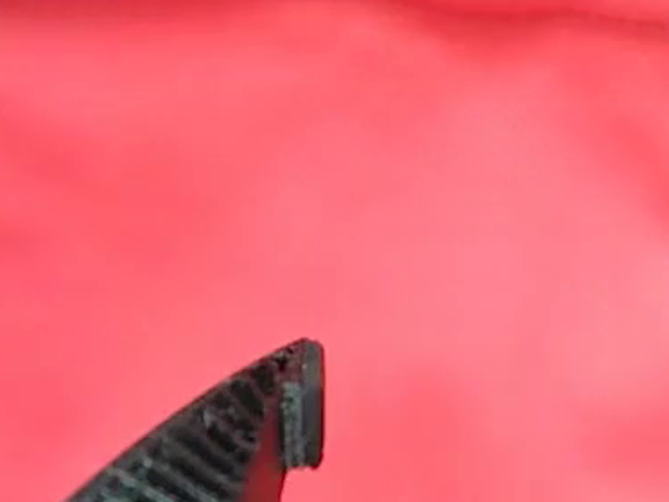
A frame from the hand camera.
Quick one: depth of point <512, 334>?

Around 17.9 centimeters.

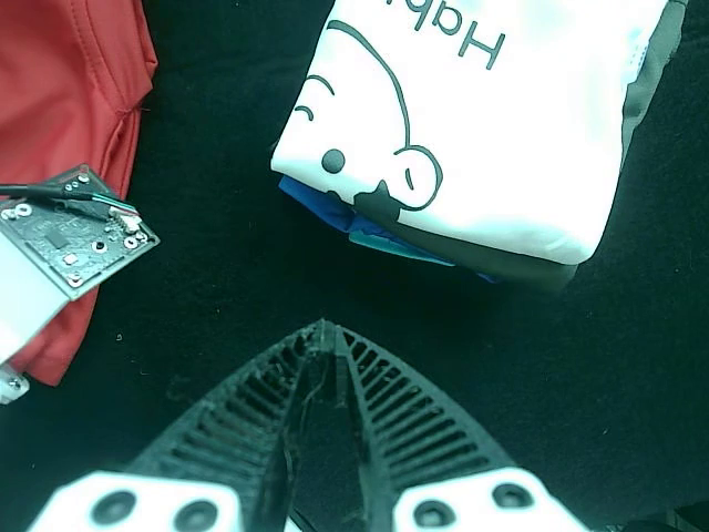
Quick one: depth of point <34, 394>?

Around 26.6 centimeters.

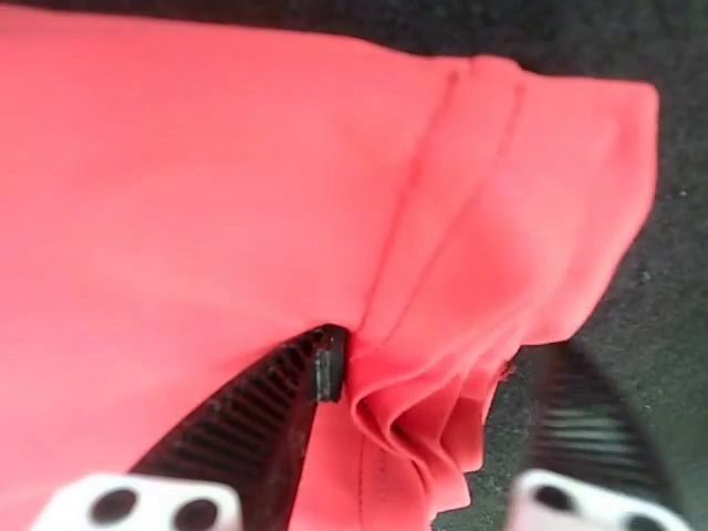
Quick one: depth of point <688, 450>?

Around 17.7 centimeters.

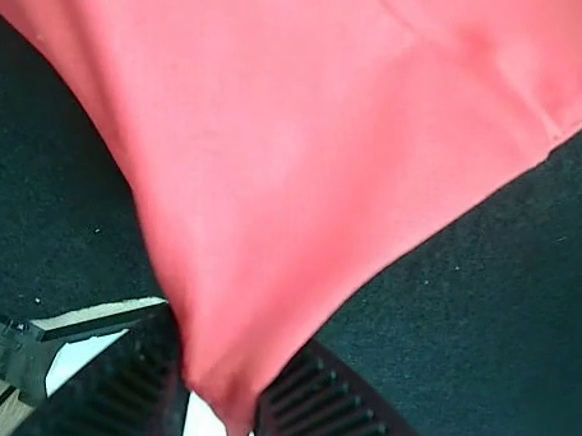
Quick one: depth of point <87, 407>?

Around 9.0 centimeters.

